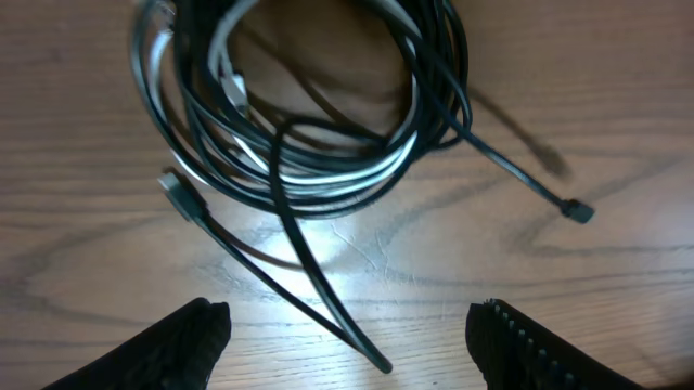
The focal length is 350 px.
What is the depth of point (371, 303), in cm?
22.7
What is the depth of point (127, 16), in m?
0.16
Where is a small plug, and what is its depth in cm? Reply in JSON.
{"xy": [184, 196], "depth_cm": 19.2}
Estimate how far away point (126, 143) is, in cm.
18.2
